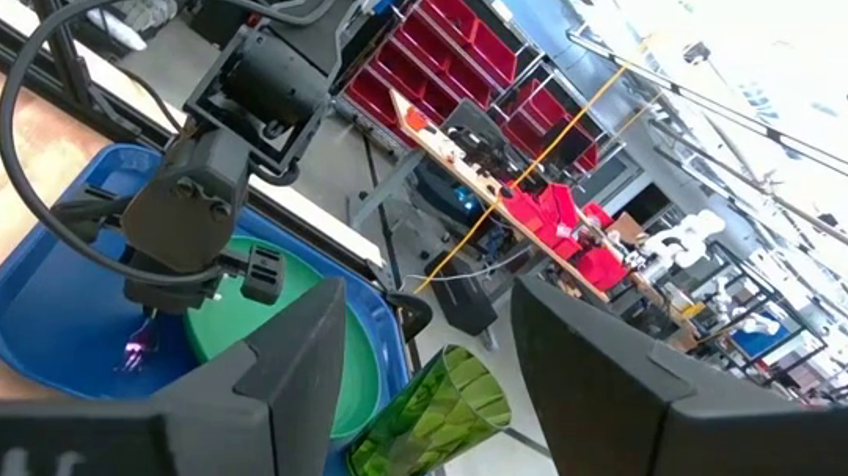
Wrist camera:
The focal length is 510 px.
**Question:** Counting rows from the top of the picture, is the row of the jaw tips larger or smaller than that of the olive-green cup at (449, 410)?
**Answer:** Smaller.

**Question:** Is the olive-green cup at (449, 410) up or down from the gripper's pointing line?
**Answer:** down

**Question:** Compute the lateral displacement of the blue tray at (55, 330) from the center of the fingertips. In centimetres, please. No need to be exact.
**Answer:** left: 25

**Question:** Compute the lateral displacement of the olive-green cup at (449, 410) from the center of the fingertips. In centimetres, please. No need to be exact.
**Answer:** right: 5

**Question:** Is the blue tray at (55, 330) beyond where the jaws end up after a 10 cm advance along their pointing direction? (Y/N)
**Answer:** Y.

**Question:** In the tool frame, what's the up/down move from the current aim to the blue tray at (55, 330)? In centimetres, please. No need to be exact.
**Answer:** down: 16

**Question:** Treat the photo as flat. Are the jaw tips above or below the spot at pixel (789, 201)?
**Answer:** Below.

